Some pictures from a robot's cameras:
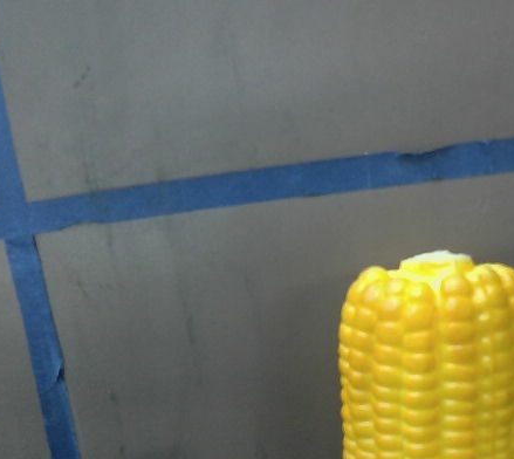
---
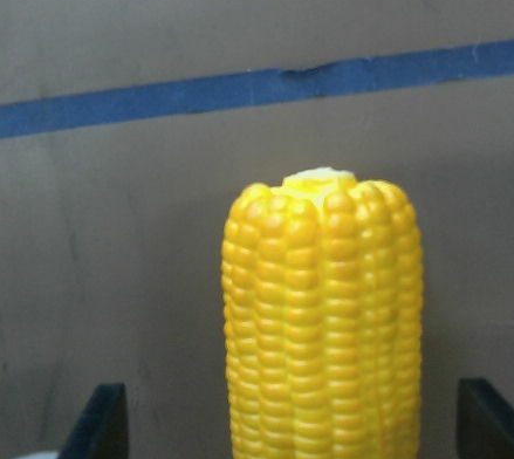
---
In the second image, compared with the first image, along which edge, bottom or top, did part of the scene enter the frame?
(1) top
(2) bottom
2

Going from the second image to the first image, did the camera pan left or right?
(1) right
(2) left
2

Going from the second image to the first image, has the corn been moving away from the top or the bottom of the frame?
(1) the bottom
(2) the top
2

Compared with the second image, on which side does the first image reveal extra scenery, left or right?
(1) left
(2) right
1

